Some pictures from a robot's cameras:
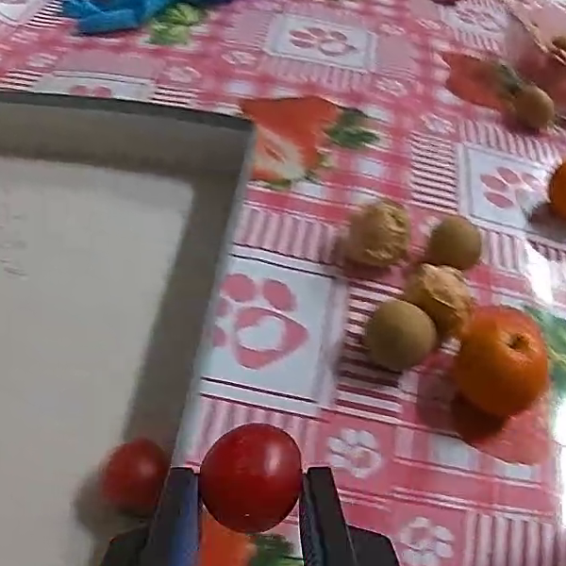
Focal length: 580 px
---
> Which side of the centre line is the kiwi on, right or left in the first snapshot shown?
Right.
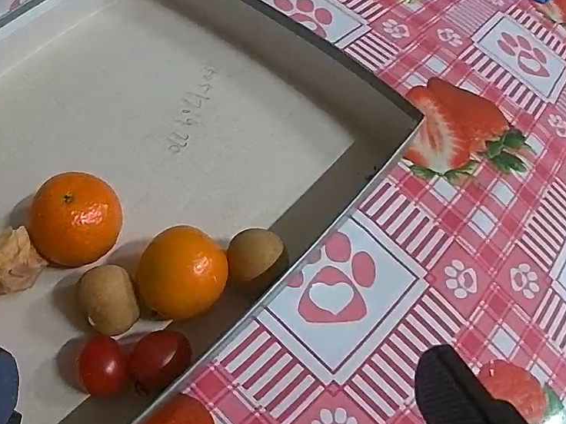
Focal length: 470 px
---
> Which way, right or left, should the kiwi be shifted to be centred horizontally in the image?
Right.
